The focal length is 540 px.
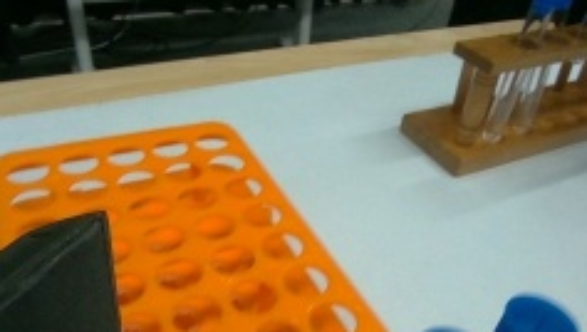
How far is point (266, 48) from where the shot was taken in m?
2.11

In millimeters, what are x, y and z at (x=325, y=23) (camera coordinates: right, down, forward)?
(146, -619, 2417)

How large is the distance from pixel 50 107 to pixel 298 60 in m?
0.24

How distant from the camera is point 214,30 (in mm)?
2210

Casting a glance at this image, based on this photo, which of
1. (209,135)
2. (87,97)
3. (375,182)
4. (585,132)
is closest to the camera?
(209,135)

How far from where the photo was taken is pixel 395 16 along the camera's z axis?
258.4cm

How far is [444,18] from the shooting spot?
2.61 meters

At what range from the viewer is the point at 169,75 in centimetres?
51.2

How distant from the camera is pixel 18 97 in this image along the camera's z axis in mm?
457

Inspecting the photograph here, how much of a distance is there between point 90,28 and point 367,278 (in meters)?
2.06

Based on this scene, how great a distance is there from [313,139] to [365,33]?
204.9 centimetres

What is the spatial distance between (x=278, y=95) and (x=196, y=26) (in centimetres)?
189.2

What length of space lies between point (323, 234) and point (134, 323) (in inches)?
5.61

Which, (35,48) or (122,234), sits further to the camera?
(35,48)

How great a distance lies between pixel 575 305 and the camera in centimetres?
27.7

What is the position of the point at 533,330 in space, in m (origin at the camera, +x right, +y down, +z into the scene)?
(0.052, 0.035, 0.110)

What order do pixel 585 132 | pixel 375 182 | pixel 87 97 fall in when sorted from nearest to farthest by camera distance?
pixel 375 182
pixel 585 132
pixel 87 97

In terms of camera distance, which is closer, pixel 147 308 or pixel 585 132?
pixel 147 308

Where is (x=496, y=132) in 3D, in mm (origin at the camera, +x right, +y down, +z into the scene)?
(149, -24, 388)

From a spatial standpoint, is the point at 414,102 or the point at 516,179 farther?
the point at 414,102

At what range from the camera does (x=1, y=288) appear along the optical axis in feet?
0.21

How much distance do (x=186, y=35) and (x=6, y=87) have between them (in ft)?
5.69

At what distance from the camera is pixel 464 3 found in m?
1.58
